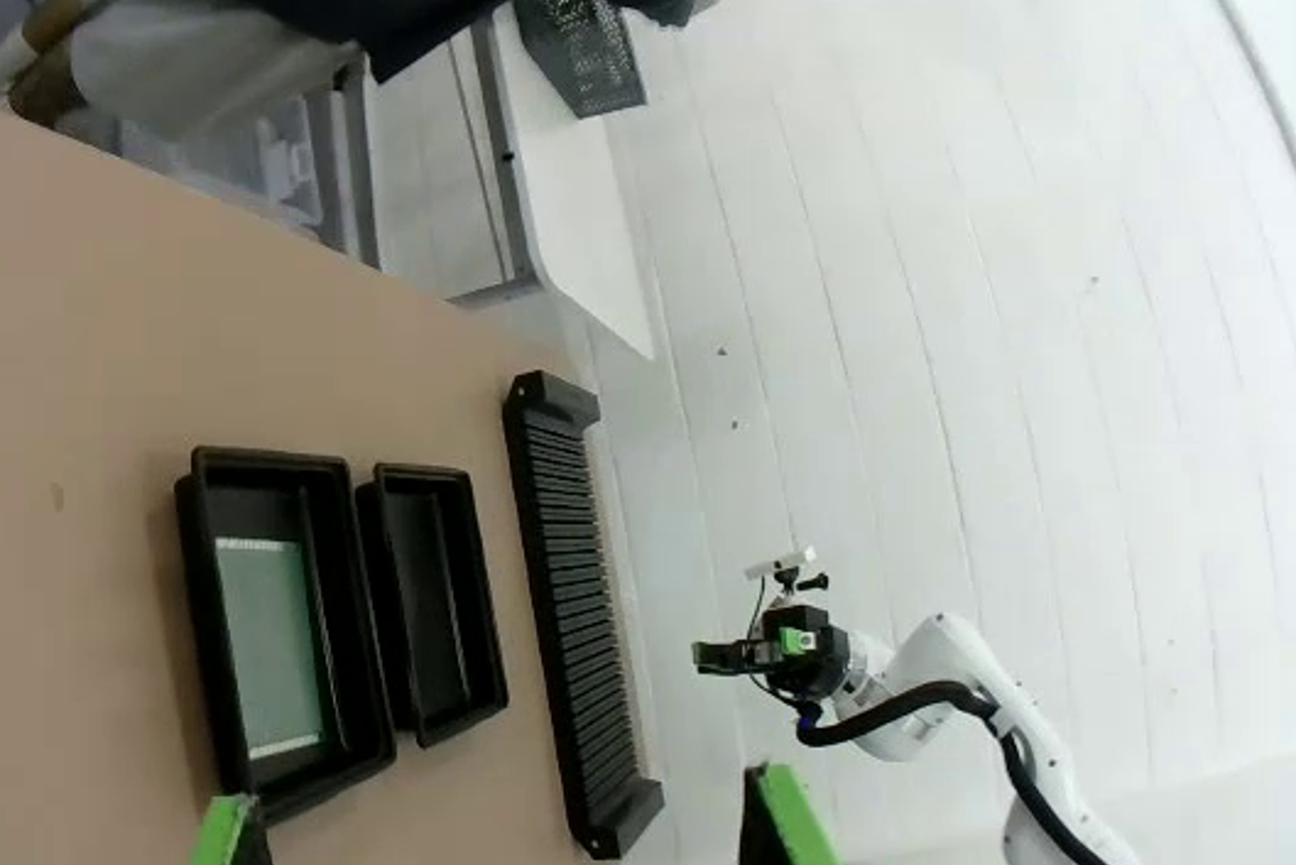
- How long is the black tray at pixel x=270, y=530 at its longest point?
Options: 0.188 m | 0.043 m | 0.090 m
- 0.188 m
